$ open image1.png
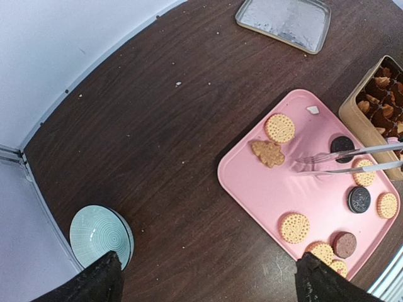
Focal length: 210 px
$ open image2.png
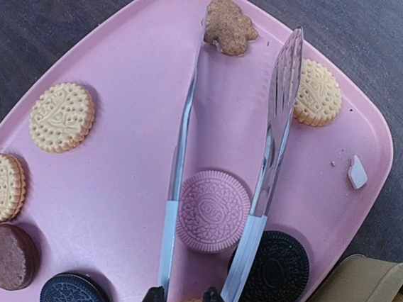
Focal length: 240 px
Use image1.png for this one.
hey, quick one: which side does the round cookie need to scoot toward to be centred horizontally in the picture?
left

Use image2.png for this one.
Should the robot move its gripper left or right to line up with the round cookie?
left

